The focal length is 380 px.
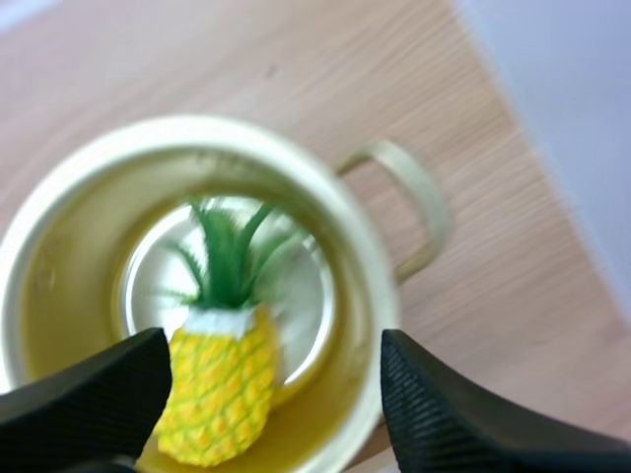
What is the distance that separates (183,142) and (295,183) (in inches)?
1.93

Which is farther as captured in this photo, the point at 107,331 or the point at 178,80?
the point at 178,80

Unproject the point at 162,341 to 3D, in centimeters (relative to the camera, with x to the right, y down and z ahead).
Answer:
(-4.5, 2.9, 11.0)

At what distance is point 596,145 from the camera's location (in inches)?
8.19

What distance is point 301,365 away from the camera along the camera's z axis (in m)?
0.219

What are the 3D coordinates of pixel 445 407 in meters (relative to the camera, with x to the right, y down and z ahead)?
(0.023, 0.031, 0.070)

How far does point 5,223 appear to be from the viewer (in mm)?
228

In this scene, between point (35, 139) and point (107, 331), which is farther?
point (35, 139)

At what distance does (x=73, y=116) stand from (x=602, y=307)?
13.19 inches

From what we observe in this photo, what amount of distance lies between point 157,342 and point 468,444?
0.274ft

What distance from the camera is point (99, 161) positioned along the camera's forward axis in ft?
0.514

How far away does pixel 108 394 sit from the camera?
8.4cm

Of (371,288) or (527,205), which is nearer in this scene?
(371,288)

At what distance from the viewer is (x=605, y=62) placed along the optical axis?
21.2 cm

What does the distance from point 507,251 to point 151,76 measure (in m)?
0.237

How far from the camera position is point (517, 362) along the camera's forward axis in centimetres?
22.0

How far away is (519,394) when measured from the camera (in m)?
0.220

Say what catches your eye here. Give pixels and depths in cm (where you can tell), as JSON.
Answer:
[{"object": "pineapple", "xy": [219, 389]}, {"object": "pot", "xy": [59, 296], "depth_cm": 17.7}, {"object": "loop handle", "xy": [419, 202], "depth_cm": 22.4}]
